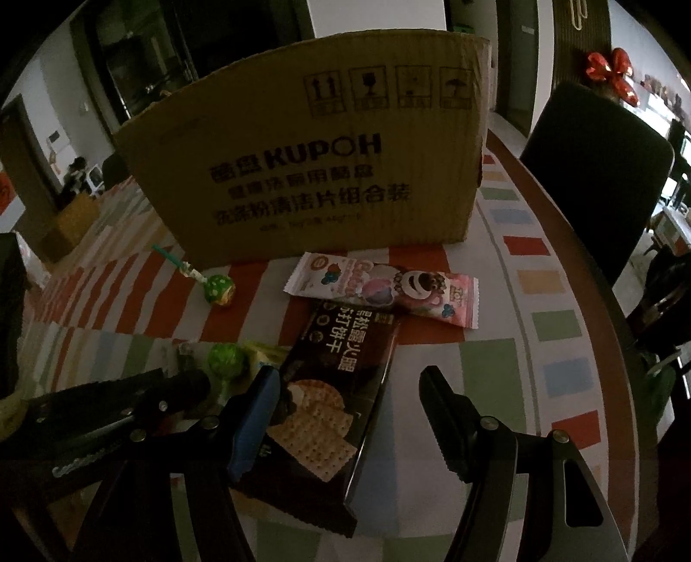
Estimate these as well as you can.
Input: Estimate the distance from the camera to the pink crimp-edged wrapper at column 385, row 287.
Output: approximately 16.6cm
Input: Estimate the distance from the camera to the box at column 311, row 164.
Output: approximately 13.6cm
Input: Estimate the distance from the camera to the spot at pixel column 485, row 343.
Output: approximately 14.5cm
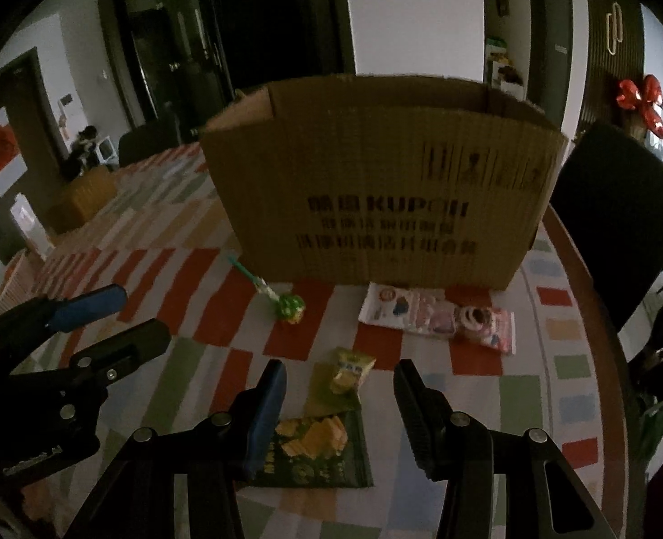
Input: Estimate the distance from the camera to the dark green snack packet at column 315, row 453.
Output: approximately 14.3cm
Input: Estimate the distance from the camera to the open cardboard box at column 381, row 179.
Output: approximately 15.6cm
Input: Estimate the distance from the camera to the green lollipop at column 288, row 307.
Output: approximately 20.7cm
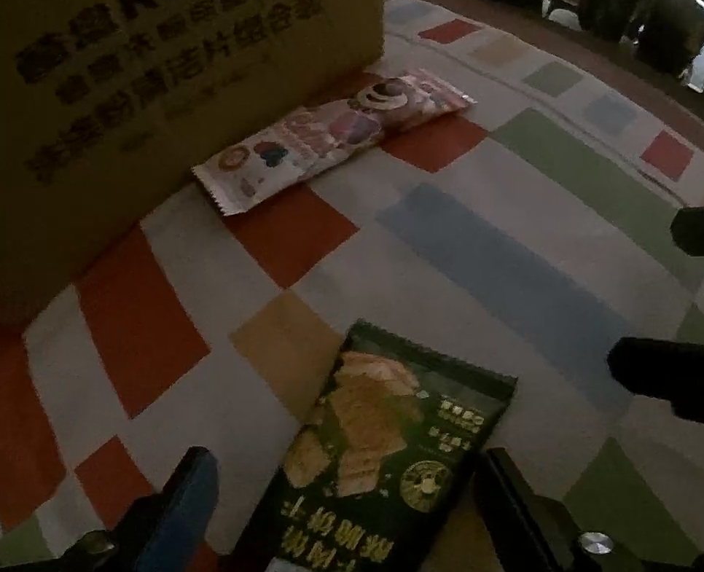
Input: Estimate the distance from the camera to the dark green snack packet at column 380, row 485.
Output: approximately 10.6cm
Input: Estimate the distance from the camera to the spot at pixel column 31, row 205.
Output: approximately 12.8cm
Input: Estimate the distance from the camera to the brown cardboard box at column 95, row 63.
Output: approximately 11.6cm
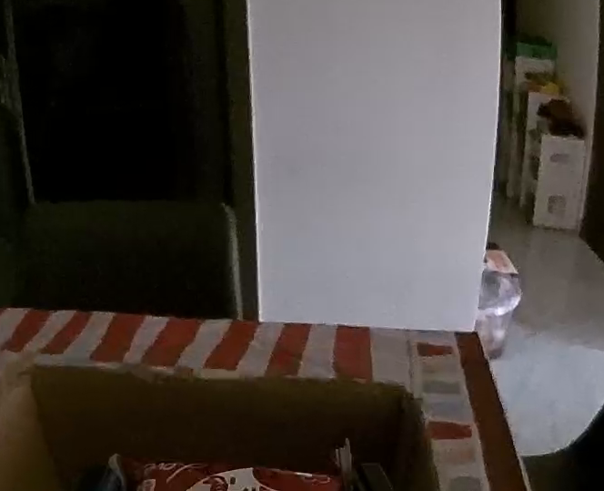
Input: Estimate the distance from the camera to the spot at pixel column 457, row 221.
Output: approximately 140.6cm
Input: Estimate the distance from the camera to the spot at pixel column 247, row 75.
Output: approximately 131.3cm
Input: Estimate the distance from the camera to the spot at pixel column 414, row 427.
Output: approximately 27.8cm
